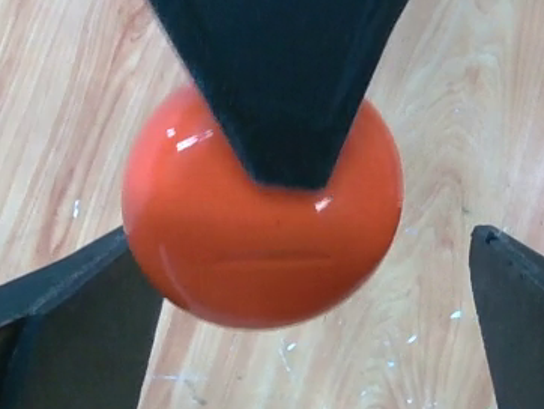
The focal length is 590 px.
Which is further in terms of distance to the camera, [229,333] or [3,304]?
[229,333]

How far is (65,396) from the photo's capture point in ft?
0.320

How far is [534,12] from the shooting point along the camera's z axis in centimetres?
25.0

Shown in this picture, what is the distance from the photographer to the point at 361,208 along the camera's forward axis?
9.5cm

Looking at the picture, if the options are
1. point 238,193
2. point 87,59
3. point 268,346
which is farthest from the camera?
point 87,59

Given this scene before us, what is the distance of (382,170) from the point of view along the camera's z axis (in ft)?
0.313

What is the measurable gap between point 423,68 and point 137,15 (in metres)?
0.168

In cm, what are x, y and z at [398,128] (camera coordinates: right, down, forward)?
(5.9, -3.5, 26.5)

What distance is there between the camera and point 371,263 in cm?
10.0

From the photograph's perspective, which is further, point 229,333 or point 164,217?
point 229,333

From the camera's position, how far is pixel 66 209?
1.082ft

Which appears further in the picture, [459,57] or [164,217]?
[459,57]

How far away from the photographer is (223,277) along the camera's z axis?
0.319 feet

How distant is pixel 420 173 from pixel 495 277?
0.138 meters

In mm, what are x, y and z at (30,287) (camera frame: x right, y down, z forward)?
(-39, 13, 99)

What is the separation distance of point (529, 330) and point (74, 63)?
12.16 inches

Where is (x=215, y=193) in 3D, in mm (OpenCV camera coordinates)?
(-8, -2, 91)

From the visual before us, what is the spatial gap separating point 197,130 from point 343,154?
23mm

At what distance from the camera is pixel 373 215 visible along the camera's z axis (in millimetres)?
96

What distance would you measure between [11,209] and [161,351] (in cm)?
12.7

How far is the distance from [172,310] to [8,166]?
0.139 meters

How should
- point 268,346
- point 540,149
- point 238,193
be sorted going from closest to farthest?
point 238,193 → point 540,149 → point 268,346

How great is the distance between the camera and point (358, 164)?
9.4cm
